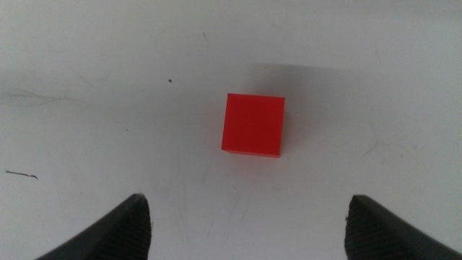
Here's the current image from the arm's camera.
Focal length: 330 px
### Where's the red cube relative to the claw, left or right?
right

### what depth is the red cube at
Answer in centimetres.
28.0 cm

